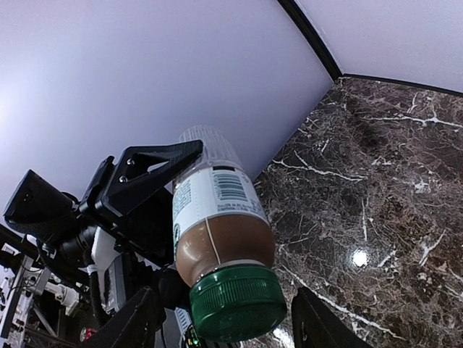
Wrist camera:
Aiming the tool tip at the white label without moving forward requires 0.008 m to the left and 0.021 m up.
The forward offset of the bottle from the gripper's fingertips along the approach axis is 0.022 m.
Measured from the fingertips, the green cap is 0.011 m away.
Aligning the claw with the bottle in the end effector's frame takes 0.001 m to the left and 0.014 m up.
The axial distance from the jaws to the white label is 0.054 m.
